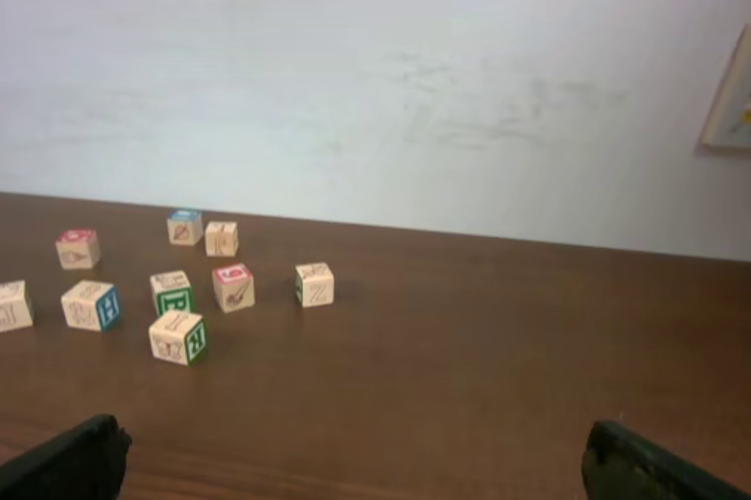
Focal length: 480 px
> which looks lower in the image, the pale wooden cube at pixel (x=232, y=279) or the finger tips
In the image, the finger tips appear lower than the pale wooden cube at pixel (x=232, y=279).
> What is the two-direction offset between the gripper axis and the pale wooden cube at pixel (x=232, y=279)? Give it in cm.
To line the gripper up with the pale wooden cube at pixel (x=232, y=279) in its own frame, it should move 11.0 centimeters to the left and 12.0 centimeters down.
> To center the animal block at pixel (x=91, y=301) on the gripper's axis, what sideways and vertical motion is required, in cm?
Aligning the claw with the animal block at pixel (x=91, y=301) in the end effector's frame takes 21.5 centimeters to the left and 11.8 centimeters down.
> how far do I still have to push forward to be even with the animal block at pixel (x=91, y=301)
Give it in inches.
Only counting the approach direction, the animal block at pixel (x=91, y=301) is forward of the fingertip plane by 10.6 inches.
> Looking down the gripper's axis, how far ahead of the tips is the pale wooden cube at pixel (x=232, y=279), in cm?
The fingertips would draw even with the pale wooden cube at pixel (x=232, y=279) after a forward move of 31.6 centimeters.
